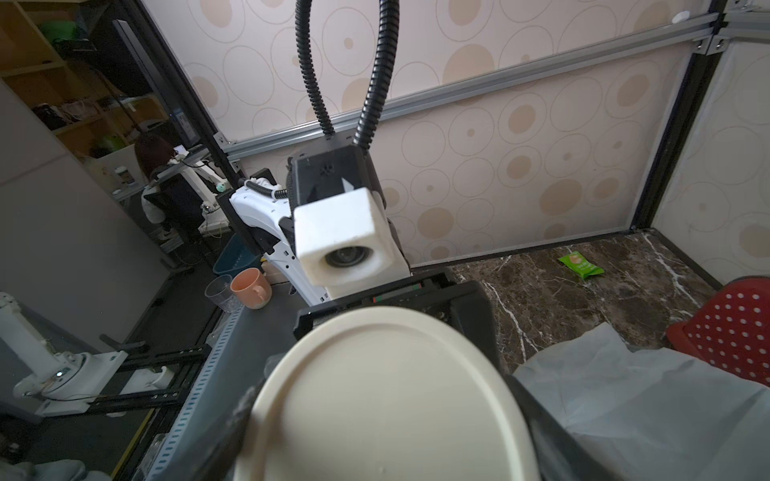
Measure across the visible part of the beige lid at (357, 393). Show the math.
Physical span ≈ 7.1 cm
Endpoints: (260, 393), (510, 393)
Span in the image = 510 − 260 = 250 px
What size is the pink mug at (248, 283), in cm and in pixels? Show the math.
Physical span ≈ 11.7 cm
Endpoints: (240, 272), (264, 304)
Span in the image = √((264 − 240)² + (304 − 272)²) = 40 px
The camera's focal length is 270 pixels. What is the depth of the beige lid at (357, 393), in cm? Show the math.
Depth = focal length × physical span ÷ span in the image = 270 × 7.1 ÷ 250 = 7.7 cm
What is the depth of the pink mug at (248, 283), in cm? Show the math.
Depth = focal length × physical span ÷ span in the image = 270 × 11.7 ÷ 40 = 79.0 cm
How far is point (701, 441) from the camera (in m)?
0.240
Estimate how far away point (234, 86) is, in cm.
57.4
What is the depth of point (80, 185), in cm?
198.3
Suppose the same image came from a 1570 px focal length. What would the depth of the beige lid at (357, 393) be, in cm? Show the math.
Depth = focal length × physical span ÷ span in the image = 1570 × 7.1 ÷ 250 = 44.6 cm
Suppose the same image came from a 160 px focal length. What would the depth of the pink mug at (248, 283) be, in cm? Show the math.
Depth = focal length × physical span ÷ span in the image = 160 × 11.7 ÷ 40 = 46.8 cm
